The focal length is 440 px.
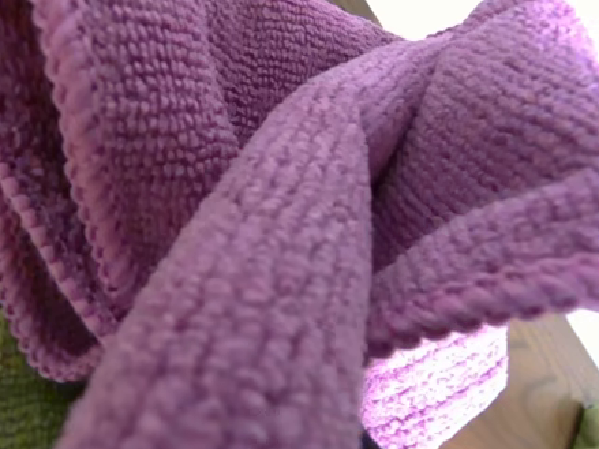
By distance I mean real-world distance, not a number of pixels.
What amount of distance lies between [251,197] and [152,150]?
0.079 feet

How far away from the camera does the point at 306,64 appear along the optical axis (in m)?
0.12

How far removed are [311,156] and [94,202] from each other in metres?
0.04

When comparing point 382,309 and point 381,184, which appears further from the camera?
point 381,184

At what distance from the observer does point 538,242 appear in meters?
0.06

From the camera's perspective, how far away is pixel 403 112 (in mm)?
90

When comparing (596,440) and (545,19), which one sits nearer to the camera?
(545,19)

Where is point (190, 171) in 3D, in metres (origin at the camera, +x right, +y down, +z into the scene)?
(-0.020, -0.010, 0.078)

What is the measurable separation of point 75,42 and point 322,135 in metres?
0.04

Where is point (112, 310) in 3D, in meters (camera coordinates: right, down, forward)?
(-0.031, 0.014, 0.070)

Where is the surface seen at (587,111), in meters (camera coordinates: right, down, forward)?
(0.042, -0.017, 0.070)

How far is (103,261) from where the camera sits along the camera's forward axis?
6.9cm

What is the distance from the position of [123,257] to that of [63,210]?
13 millimetres

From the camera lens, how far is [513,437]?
16.47 inches

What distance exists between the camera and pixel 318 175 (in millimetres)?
67

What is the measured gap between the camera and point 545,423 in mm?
489

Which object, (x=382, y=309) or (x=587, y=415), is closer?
(x=382, y=309)

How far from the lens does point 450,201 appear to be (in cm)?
8.1

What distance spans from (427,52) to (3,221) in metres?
0.09

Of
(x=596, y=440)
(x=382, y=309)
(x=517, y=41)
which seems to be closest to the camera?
(x=382, y=309)

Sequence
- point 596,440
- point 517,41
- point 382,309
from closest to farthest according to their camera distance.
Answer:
point 382,309, point 517,41, point 596,440

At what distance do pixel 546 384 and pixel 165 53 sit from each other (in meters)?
0.53

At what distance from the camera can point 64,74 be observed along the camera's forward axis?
0.204 feet
